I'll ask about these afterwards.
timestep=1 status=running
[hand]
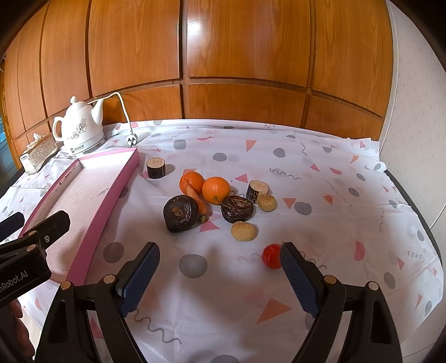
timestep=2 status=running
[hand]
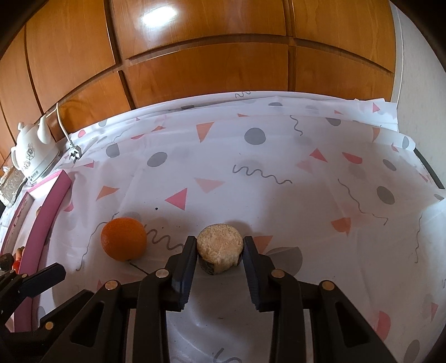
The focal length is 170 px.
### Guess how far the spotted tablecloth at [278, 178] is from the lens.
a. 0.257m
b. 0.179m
b

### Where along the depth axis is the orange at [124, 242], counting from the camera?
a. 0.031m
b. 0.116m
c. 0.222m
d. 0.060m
b

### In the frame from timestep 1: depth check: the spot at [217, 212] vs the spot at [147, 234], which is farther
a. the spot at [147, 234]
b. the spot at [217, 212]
b

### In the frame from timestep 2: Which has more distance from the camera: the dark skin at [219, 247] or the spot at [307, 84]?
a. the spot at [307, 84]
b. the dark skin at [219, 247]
a

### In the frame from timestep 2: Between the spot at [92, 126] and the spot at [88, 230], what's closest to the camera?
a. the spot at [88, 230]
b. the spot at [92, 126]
a

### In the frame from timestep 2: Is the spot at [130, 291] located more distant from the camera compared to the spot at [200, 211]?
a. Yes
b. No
b

